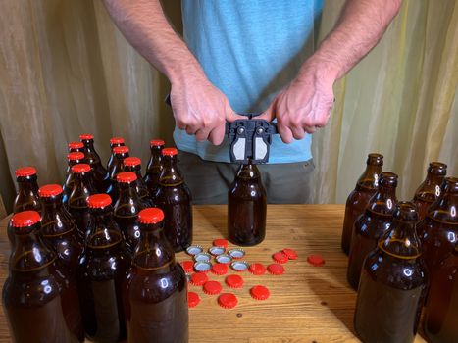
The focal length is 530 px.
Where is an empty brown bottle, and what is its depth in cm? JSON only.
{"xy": [372, 225], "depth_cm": 76.6}
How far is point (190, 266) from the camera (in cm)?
84.5
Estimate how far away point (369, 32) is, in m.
1.009
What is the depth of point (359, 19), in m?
1.004
